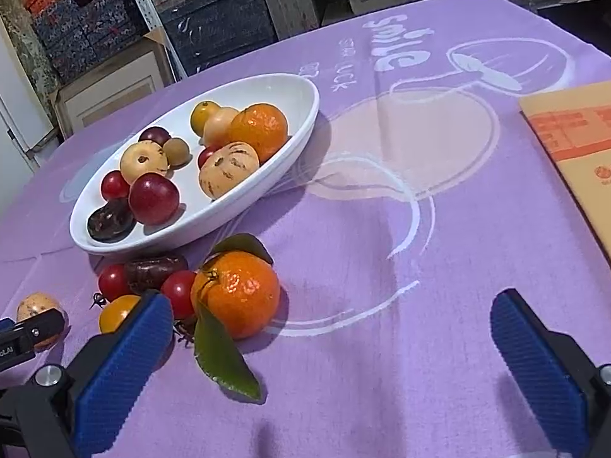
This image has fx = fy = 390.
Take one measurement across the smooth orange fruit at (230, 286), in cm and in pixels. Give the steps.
True size ≈ 4.1 cm
Endpoints: (205, 268), (272, 316)
Apparent size = √((272 - 205)² + (316 - 268)²) = 82 px
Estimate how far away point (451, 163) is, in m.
0.251
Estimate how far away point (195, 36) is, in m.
1.332
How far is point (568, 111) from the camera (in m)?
0.239
